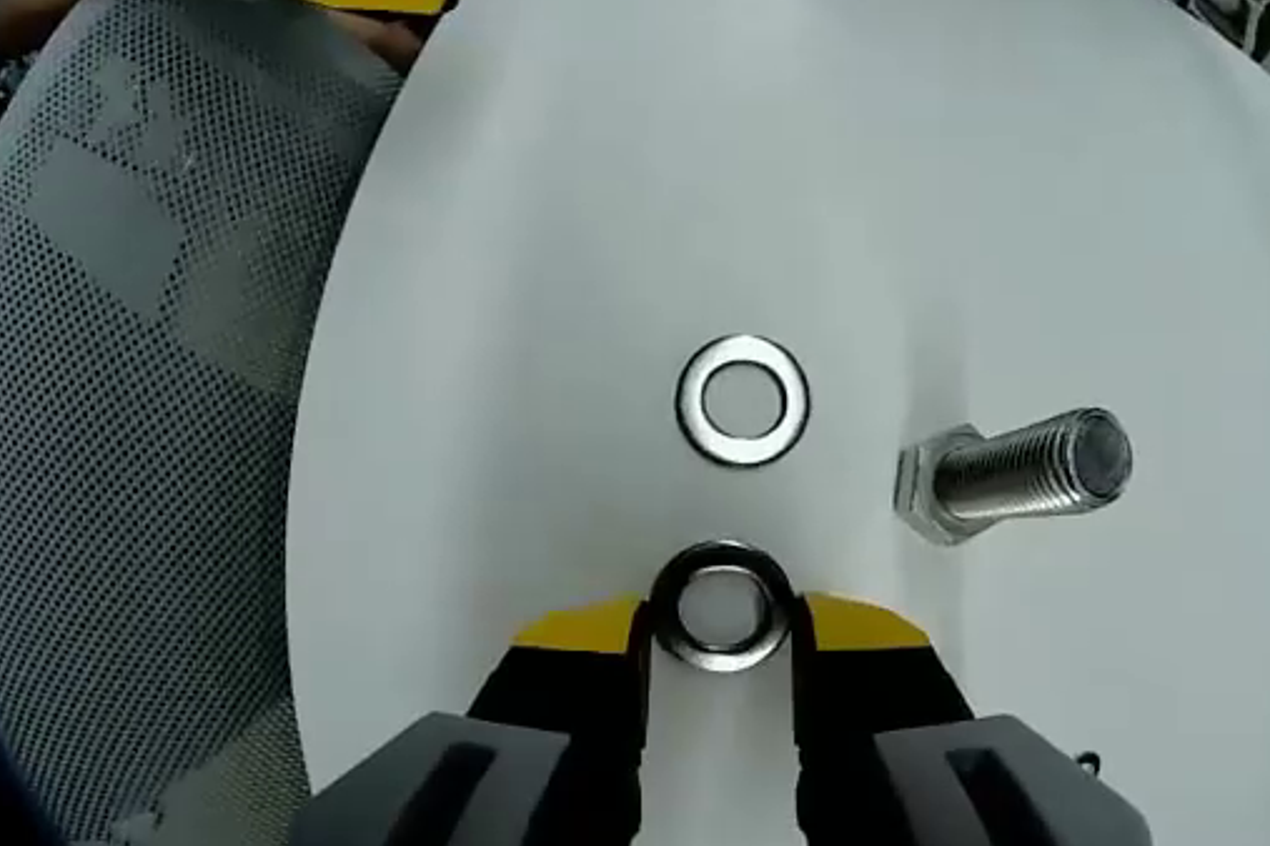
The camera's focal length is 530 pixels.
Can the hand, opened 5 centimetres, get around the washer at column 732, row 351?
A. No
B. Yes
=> B
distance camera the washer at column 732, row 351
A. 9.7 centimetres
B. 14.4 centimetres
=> B
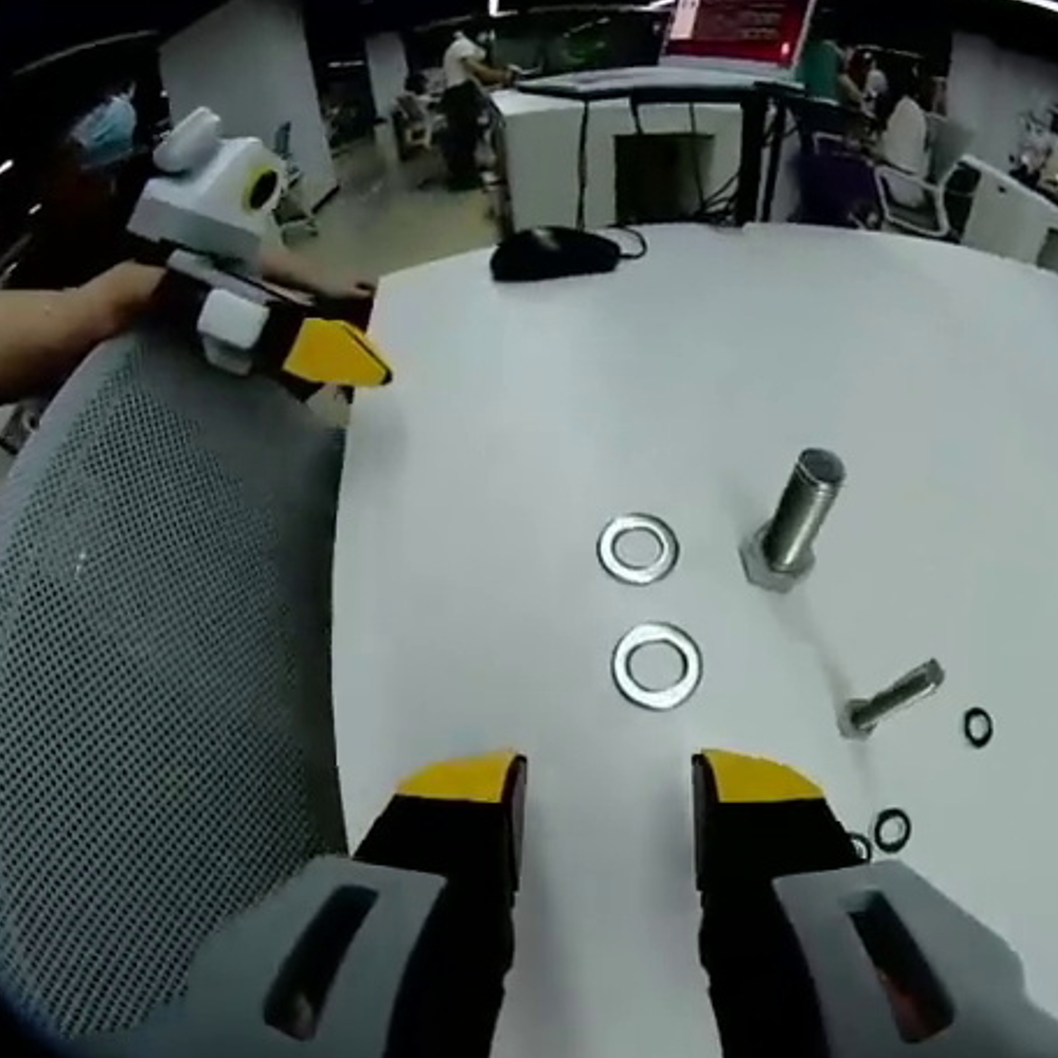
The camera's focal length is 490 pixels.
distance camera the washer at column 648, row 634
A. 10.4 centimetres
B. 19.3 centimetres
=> B
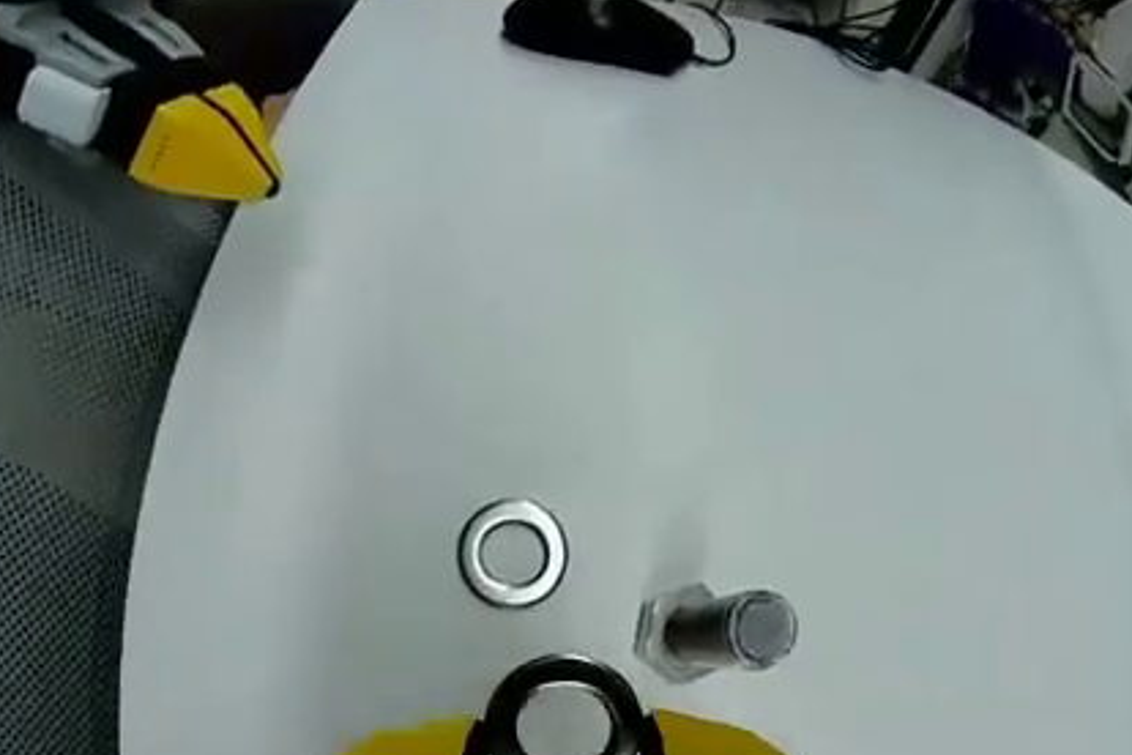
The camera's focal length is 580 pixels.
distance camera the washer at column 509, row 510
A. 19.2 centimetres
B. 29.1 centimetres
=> A
